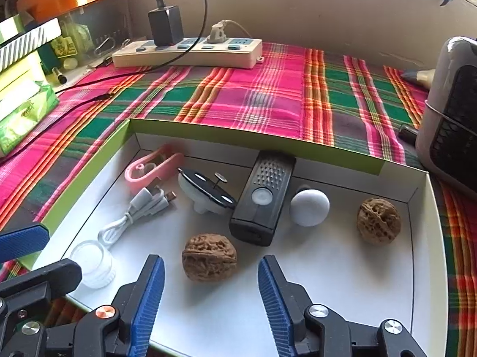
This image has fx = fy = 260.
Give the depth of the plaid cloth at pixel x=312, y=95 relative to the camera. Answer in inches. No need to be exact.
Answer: 11 inches
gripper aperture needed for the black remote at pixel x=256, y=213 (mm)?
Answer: 25 millimeters
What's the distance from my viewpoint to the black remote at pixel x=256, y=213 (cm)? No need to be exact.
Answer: 15 centimeters
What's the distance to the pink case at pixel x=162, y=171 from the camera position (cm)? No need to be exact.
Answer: 19 centimeters
